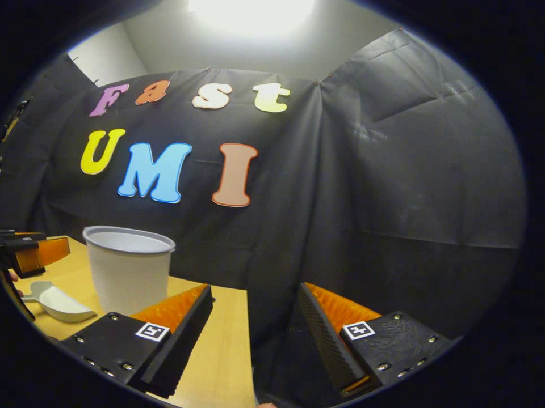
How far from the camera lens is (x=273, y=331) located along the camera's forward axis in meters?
0.642

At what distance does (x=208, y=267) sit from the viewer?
2.219ft

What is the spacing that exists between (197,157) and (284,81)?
2.313 feet

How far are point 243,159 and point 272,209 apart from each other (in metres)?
0.263

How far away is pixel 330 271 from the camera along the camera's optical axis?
0.510 m

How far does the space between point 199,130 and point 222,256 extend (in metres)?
0.634

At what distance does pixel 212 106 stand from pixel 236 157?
13.63 inches

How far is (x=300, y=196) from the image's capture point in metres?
0.693

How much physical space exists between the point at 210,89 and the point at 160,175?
581 mm

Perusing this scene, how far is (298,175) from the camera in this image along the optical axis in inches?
28.15

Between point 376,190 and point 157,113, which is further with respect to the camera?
point 157,113

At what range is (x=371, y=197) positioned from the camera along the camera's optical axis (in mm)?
431

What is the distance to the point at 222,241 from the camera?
693 millimetres

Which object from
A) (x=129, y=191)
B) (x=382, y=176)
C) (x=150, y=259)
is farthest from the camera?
(x=129, y=191)

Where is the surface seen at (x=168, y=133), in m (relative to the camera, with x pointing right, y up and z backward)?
(-0.469, 0.377, -0.681)

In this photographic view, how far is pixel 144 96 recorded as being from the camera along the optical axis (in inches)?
26.38

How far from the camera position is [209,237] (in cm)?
68.5

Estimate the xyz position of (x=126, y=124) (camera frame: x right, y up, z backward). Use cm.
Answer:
(-75.1, 49.1, -64.2)

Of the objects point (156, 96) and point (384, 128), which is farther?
point (156, 96)

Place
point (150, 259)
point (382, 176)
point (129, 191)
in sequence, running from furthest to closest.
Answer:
point (129, 191), point (382, 176), point (150, 259)

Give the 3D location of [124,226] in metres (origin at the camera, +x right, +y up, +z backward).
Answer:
(-0.658, -0.114, -0.608)

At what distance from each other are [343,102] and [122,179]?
1.061 meters

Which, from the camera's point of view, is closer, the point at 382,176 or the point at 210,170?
the point at 382,176
